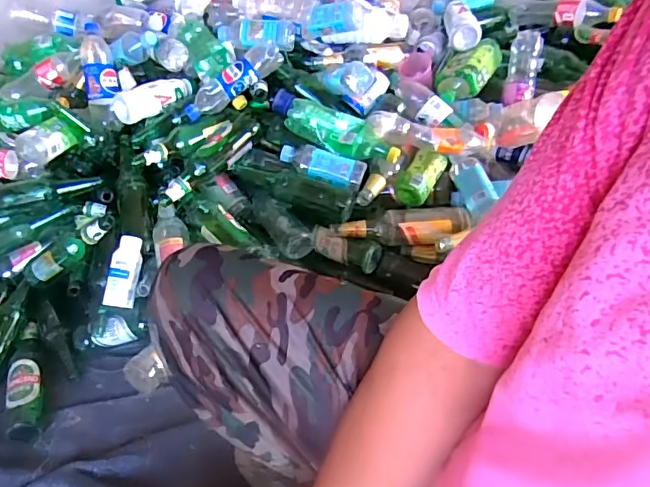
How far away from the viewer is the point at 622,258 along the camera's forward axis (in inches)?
8.17

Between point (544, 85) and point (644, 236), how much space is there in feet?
3.681

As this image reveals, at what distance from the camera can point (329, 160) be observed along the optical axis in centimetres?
97.5

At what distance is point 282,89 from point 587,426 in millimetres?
924

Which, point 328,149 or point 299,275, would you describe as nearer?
point 299,275

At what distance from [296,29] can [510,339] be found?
932mm

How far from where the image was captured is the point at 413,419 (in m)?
0.364

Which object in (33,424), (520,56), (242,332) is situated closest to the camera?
(242,332)

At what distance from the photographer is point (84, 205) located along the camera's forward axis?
999 millimetres

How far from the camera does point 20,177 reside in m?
0.972

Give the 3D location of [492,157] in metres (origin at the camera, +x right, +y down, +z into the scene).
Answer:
(0.355, -0.185, 1.108)

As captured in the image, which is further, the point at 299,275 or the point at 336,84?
the point at 336,84

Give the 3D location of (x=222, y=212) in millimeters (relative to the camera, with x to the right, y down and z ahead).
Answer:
(-208, -64, 972)

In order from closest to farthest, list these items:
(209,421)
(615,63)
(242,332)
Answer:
1. (615,63)
2. (242,332)
3. (209,421)

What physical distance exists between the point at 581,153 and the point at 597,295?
7.1cm

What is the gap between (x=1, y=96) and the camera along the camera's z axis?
1.032 m

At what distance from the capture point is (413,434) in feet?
1.201

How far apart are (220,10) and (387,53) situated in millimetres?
393

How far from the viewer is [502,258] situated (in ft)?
0.972

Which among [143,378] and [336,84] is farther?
[336,84]

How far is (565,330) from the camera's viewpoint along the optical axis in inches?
8.97

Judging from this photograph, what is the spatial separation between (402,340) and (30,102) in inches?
38.59

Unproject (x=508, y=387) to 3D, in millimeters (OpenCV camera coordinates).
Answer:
(97, 77, 277)
